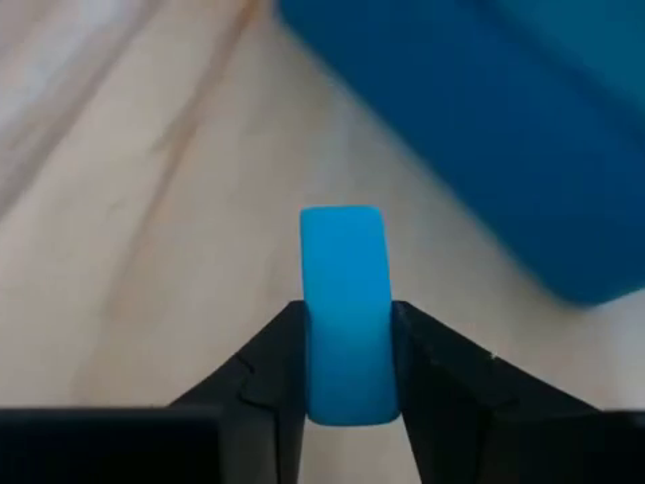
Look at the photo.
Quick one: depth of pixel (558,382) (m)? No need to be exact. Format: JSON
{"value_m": 0.16}
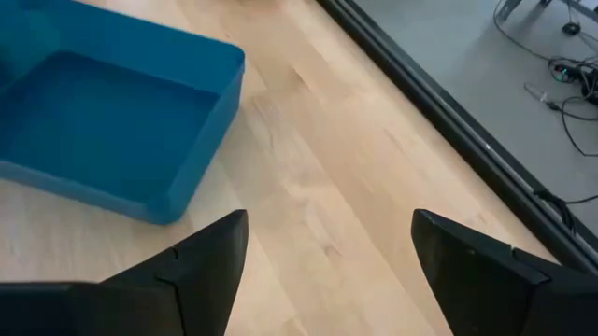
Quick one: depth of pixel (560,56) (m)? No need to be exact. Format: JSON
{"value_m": 2.07}
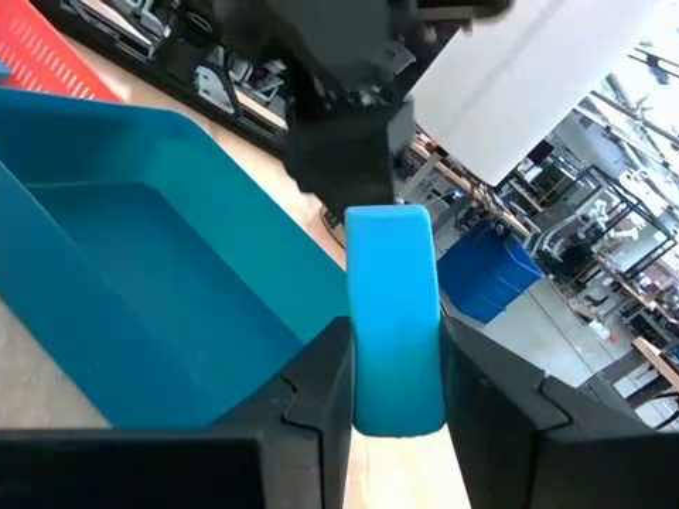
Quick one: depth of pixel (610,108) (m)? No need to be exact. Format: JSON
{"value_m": 4.69}
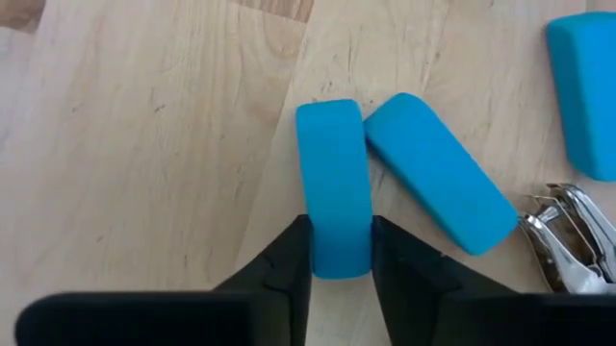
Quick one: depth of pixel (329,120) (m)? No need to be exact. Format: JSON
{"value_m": 0.10}
